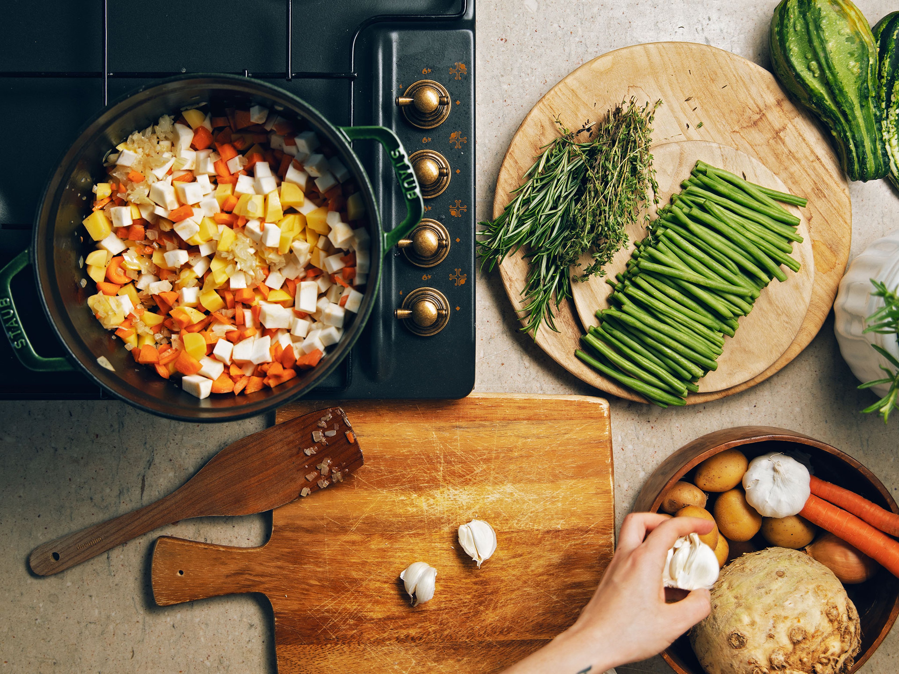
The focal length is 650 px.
**Question:** Tell me the distance between the wooden spatula located at 227,485 and the cutting board handle located at 203,570.
**Answer:** 8.2 centimeters

**Question:** The wooden spatula located at 227,485 — depth?
**Answer:** 57.0 centimeters

**Question:** Tell me the distance from the viewpoint to the round wooden cutting board located at 725,123.
**Answer:** 58.5 centimeters

**Question:** Please compare the spot at pixel 383,8 and the cutting board handle located at 203,570 and say which is nearer to the camera.
**Answer:** The spot at pixel 383,8

**Question:** How far does the whole potato located at 736,516 lie from the point of view of this shot?
**Answer:** 56.9 centimeters

